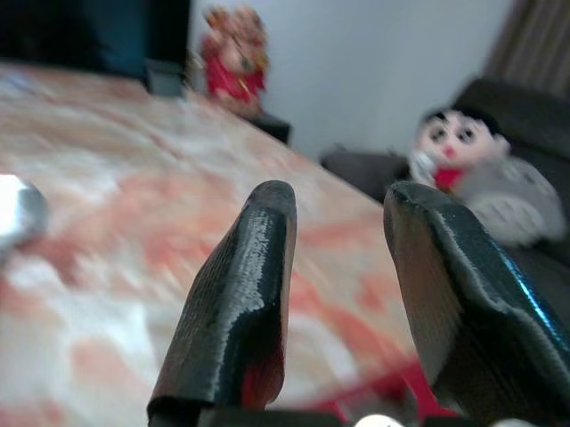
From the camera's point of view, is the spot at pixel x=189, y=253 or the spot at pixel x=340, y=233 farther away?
The spot at pixel x=340, y=233
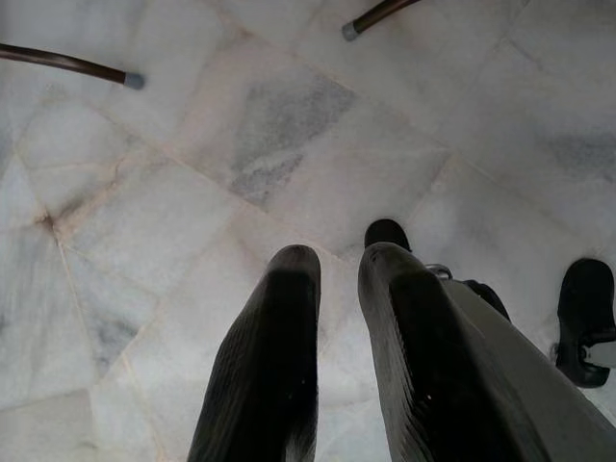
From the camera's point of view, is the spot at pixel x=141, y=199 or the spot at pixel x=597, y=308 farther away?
The spot at pixel x=141, y=199
